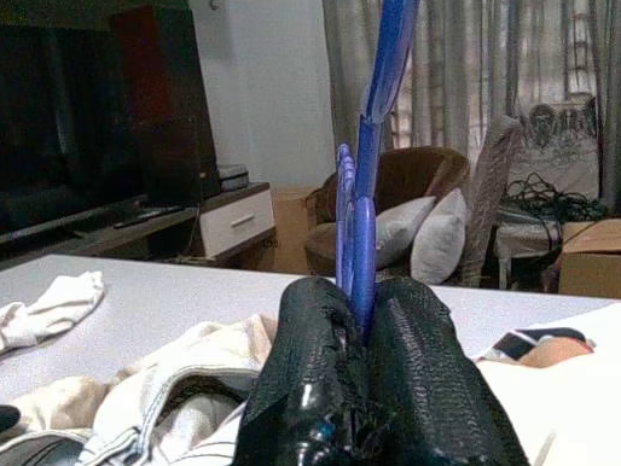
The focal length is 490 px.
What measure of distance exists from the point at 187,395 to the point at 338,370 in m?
0.23

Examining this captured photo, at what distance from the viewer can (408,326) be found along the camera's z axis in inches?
3.01

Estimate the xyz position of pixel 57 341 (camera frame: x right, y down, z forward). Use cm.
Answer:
(-34.4, 14.7, 66.4)

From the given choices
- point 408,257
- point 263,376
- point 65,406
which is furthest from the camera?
point 408,257

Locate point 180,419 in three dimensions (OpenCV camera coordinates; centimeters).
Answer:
(-6.8, 9.8, 25.5)

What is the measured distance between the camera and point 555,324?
52.3 cm

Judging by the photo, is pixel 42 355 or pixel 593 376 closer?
pixel 593 376

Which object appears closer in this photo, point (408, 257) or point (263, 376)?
point (263, 376)

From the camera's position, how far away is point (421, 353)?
6.9 centimetres

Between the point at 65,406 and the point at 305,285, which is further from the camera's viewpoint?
the point at 65,406

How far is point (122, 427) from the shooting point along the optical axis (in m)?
0.25

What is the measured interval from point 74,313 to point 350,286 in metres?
0.72

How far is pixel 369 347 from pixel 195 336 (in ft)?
1.09

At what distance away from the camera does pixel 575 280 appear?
3.885 feet

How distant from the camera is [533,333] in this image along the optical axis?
1.386 ft

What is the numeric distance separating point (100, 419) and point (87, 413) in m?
0.15

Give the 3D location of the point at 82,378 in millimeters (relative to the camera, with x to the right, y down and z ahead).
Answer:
(-196, 126, 421)

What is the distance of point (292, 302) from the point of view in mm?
83

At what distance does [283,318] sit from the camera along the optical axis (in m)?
0.08

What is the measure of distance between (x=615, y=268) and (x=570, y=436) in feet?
3.59

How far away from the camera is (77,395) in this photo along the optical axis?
39.3 centimetres

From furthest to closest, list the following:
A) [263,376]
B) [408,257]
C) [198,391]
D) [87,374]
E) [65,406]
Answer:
[408,257], [87,374], [65,406], [198,391], [263,376]

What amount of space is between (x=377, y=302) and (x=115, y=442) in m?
0.21
